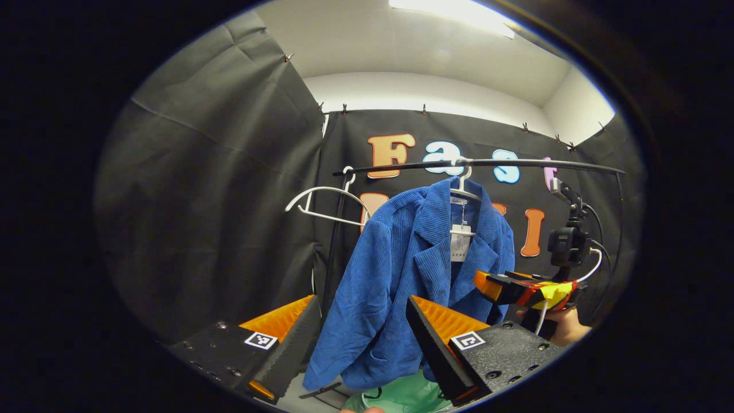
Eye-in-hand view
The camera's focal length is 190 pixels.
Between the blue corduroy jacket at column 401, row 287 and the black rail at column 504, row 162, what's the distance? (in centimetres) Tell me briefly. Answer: Around 36.6 cm.
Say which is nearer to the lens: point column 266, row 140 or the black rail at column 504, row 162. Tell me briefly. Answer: Closer: the black rail at column 504, row 162
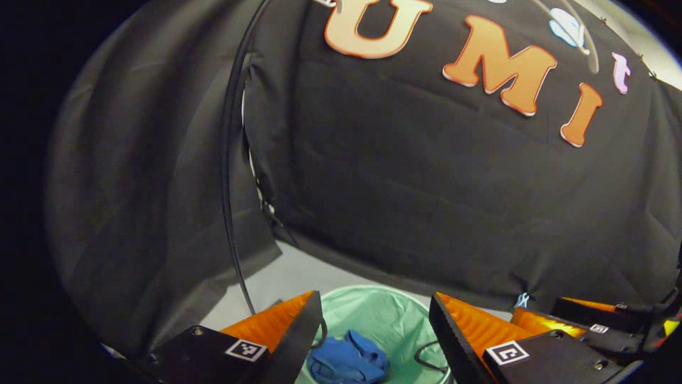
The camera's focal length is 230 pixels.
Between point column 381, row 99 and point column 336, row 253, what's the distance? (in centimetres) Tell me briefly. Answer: Around 81.1 cm.
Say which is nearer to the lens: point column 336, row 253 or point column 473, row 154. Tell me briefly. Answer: Closer: point column 473, row 154
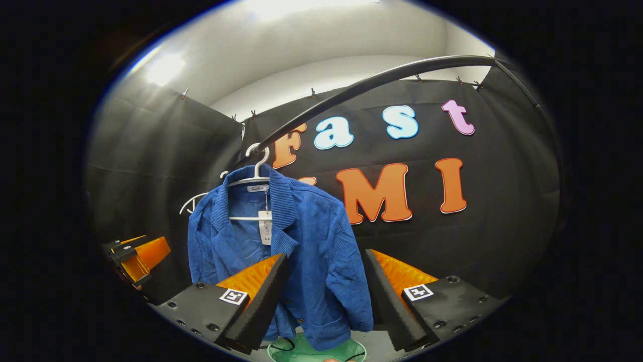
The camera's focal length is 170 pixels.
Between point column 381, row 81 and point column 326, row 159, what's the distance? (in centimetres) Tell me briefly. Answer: Around 78.6 cm.
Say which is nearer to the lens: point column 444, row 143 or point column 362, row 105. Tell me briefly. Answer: Closer: point column 444, row 143
